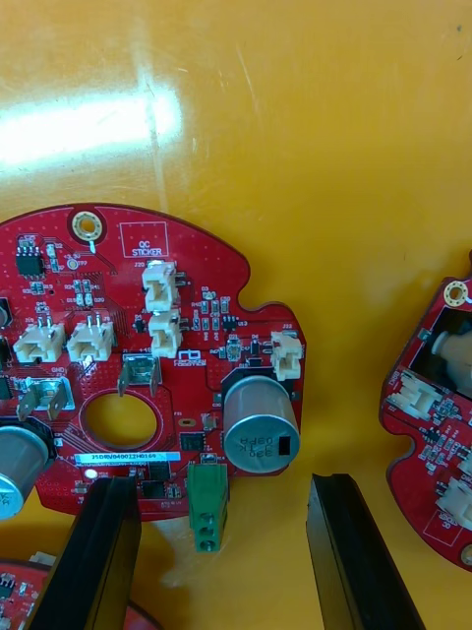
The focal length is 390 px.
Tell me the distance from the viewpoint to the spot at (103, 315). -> 8.6 centimeters
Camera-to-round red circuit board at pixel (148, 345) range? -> 8.9 centimeters
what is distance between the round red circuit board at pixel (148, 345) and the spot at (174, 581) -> 8.3 centimeters
